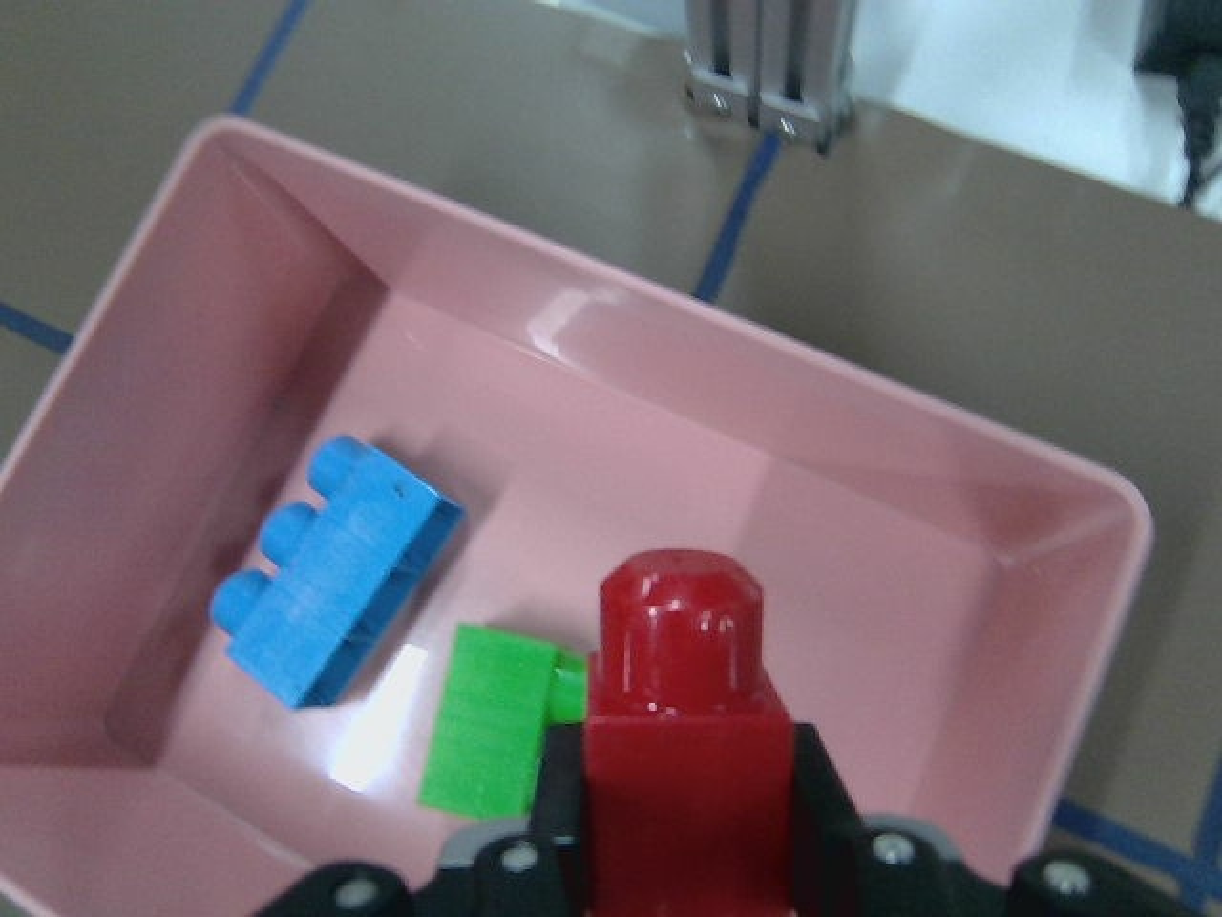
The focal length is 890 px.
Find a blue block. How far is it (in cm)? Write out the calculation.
Pixel: (354, 554)
Opposite edges: (254, 677), (402, 468)
Span in pixels = sqrt((402 - 254)**2 + (677 - 468)**2) = 256 px
Physical span ~ 9.5 cm
Distance = focal length * physical span / span in pixels = 890 * 9.5 / 256 = 33.0 cm
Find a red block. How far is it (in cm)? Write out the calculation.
Pixel: (690, 726)
Opposite edges: (585, 733), (791, 733)
Span in pixels = 791 - 585 = 206 px
Physical span ~ 3.2 cm
Distance = focal length * physical span / span in pixels = 890 * 3.2 / 206 = 13.8 cm
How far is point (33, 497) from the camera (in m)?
0.30
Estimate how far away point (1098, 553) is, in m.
0.25
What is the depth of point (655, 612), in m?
0.14
